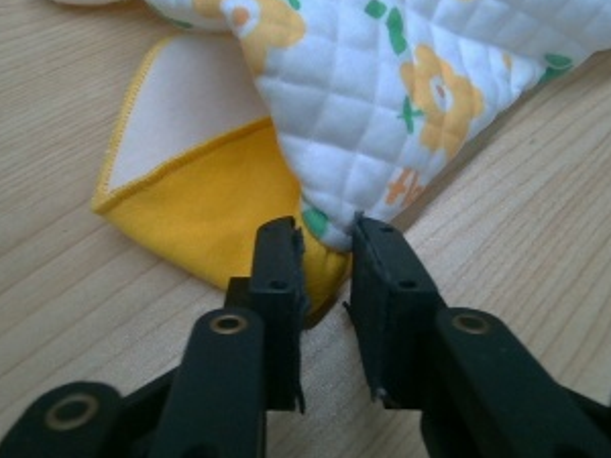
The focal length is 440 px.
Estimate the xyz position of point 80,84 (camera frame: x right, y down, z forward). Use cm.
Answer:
(-7.7, -4.9, 14.4)

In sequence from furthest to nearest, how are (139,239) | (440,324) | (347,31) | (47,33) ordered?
(47,33) → (139,239) → (347,31) → (440,324)

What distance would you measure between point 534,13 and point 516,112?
0.029 metres

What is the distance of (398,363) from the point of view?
0.252 feet

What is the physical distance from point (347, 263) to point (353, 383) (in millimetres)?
30

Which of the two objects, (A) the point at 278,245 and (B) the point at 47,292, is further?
(B) the point at 47,292

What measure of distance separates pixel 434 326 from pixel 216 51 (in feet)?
0.325

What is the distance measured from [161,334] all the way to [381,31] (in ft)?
0.299

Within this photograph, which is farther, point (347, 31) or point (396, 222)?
point (396, 222)

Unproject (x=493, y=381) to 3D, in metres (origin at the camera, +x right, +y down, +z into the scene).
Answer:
(0.024, 0.020, 0.059)

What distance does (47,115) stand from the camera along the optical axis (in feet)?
0.453

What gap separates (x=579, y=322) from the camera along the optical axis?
4.48 inches

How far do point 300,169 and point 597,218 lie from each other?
0.091 meters

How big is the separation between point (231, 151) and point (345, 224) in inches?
1.50

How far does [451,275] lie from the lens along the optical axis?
0.118 metres

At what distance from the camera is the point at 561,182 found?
13.3 cm

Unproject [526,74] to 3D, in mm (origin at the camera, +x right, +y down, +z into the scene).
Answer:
(66, -46, 136)

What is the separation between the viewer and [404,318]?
74mm

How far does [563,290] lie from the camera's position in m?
0.118

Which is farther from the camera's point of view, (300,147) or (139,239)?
(139,239)

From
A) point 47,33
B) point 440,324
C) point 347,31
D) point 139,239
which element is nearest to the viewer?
point 440,324

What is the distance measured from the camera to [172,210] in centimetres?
11.3

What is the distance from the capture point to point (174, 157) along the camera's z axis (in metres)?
0.115
